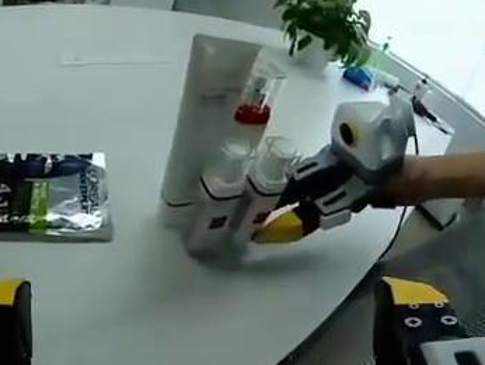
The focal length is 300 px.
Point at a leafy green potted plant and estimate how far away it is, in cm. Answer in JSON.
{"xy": [325, 30], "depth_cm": 91.9}
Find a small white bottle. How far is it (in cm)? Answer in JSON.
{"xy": [222, 181], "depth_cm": 22.2}
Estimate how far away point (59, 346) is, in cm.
16.5
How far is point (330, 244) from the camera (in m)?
0.330
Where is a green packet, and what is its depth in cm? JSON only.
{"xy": [35, 195], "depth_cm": 26.5}
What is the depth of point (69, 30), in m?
0.701
